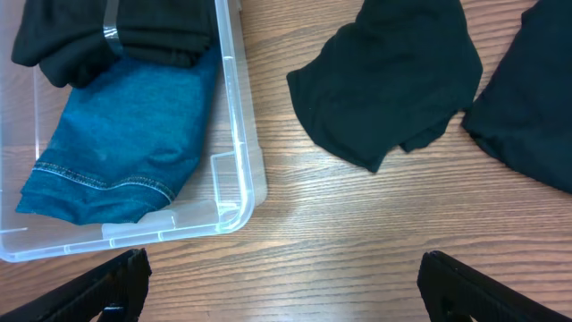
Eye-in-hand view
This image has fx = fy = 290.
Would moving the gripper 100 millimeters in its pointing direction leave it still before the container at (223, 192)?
Yep
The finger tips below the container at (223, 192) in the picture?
Yep
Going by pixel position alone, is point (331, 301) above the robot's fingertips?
Nope
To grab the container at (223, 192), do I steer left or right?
Left
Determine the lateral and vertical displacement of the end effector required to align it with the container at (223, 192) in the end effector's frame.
Left: 81 millimeters, then down: 129 millimeters
